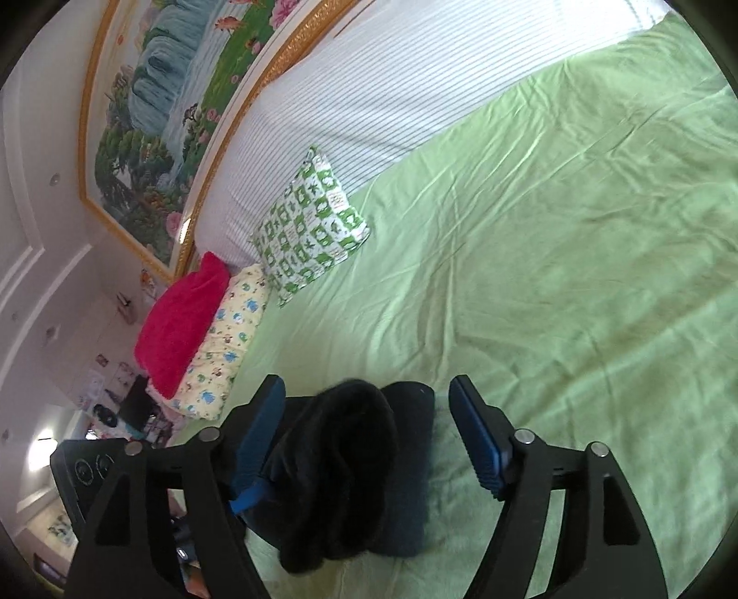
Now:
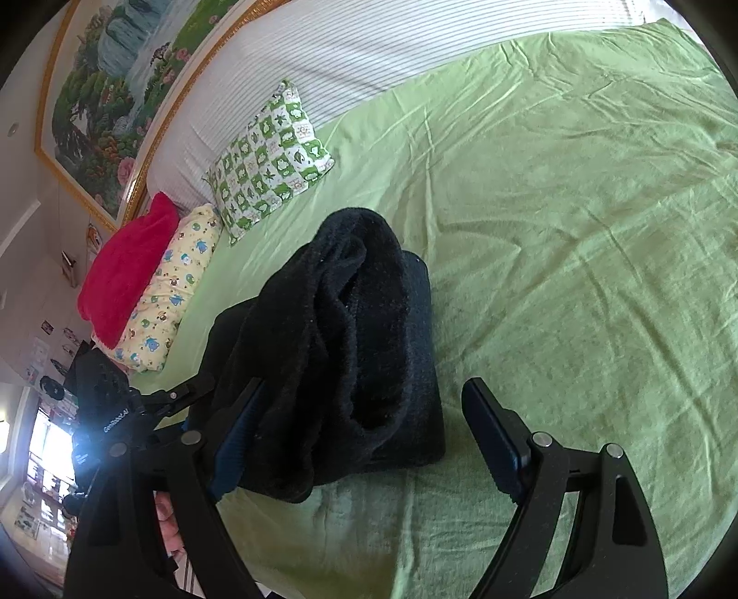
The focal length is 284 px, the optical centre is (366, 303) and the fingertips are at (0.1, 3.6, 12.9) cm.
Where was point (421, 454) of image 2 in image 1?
[406, 549]
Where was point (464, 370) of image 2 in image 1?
[449, 491]
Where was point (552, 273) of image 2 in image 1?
[537, 415]
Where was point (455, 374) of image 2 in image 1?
[441, 492]
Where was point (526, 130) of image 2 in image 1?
[546, 211]
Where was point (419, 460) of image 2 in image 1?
[404, 552]
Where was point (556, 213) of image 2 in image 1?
[559, 339]
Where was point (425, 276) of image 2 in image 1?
[428, 402]
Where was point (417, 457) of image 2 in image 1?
[403, 551]
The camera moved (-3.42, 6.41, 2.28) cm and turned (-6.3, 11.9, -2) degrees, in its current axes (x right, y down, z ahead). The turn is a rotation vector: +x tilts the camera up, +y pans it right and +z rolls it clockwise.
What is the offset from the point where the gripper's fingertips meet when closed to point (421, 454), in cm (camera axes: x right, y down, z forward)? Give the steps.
Match in image 1: (406, 549)
Lens distortion: significant, but it mostly cancels in the depth
Without the rotation = (406, 549) rotated by (6.3, -11.9, 2) degrees = (338, 498)
Disparity in x = 338 - 421 = -83 px
Pixels from centre = 338 - 366 = -28 px
Depth = (focal length × move right - pixels from centre × move ahead) / disparity = (284 × (-3.42) - (-28) × 2.28) / (-83) = (-971.28 - (-63.84)) / (-83) = -907.44 / (-83) = 10.9 cm
Right of the camera ≈ 2.4 cm
Down from the camera ≈ 6.5 cm
From the fingertips = (right, down, depth) - fingertips = (2.4, 6.5, 10.9) - (0.1, 3.6, 12.9) = (2.3, 2.9, -2.0) cm
Would closing now pinch that exact spot? no
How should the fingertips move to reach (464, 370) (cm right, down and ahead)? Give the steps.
Match in image 1: (449, 491)
Lens distortion: too large to triangulate
Depth by eye ≈ 13.5 cm
Right of the camera ≈ 4.9 cm
Down from the camera ≈ 3.4 cm
From the fingertips = (right, down, depth) - fingertips = (4.9, 3.4, 13.5) - (0.1, 3.6, 12.9) = (4.8, -0.2, 0.6) cm
Would closing now pinch that exact spot? maybe
